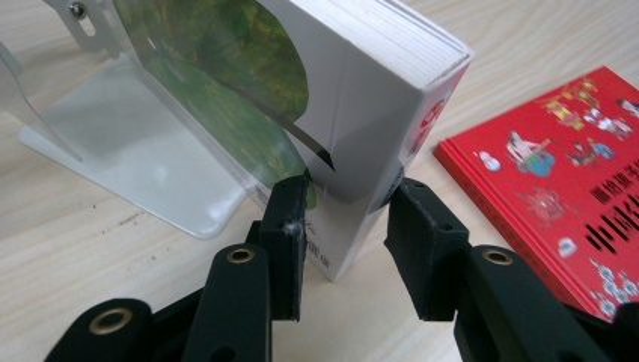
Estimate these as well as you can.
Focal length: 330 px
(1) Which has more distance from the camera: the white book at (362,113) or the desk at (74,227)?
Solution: desk
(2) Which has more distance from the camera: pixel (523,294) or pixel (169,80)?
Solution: pixel (169,80)
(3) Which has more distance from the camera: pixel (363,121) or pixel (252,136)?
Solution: pixel (252,136)
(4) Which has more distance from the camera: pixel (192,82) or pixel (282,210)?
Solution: pixel (192,82)
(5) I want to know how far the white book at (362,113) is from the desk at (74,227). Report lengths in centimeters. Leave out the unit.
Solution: 16.8
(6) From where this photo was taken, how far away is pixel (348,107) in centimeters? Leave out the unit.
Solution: 6.9
